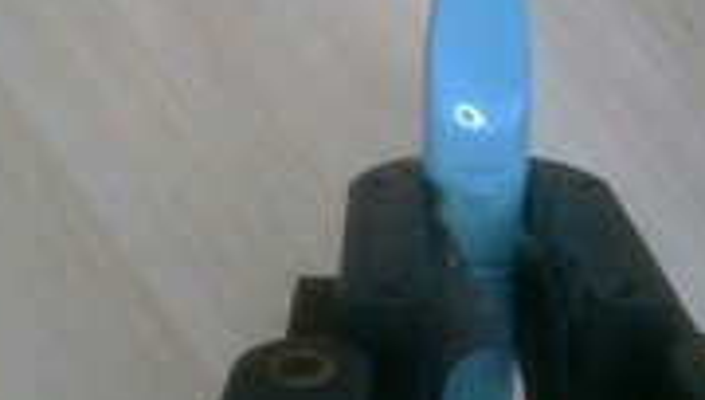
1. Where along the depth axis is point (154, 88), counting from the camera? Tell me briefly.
Point (154, 88) sits about 17.9 cm away.
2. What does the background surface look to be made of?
Light wood or wood-look laminate
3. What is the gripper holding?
A glossy light-blue object
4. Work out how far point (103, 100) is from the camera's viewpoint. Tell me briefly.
Looks like 18.0 cm.
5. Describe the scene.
A dark gripper reaches in from the bottom of the view, with a long, shiny blue object between its jaws. Behind it is a pale surface with a faint wood-like grain. The picture is somewhat blurry.
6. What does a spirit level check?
It checks whether a surface is perfectly horizontal or vertical.
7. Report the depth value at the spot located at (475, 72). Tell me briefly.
I'd estimate 9.3 cm.
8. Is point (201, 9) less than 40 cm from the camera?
Yes.
